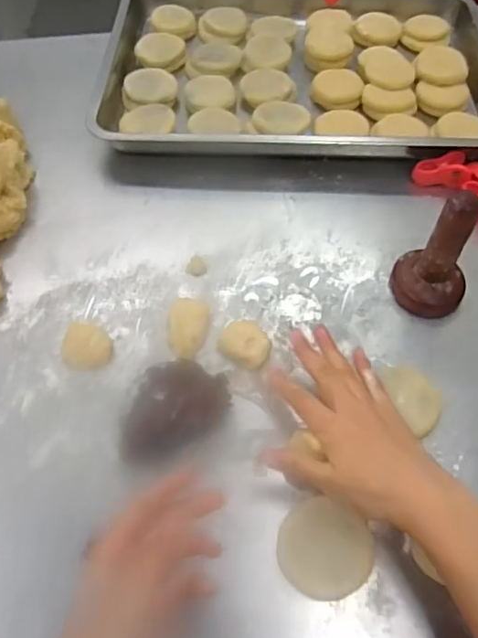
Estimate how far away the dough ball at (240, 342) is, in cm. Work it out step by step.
Opposite edges: (222, 329), (268, 357)
Physical span ~ 4.9 cm
Span in the image = sqrt((268 - 222)**2 + (357 - 329)**2) = 54 px
Focal length ~ 560 px
Distance = focal length * physical span / span in the image = 560 * 4.9 / 54 = 50.8 cm
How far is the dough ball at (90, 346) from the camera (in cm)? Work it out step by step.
Opposite edges: (61, 346), (113, 346)
Physical span ~ 4.6 cm
Span in the image = 113 - 61 = 52 px
Distance = focal length * physical span / span in the image = 560 * 4.6 / 52 = 49.5 cm
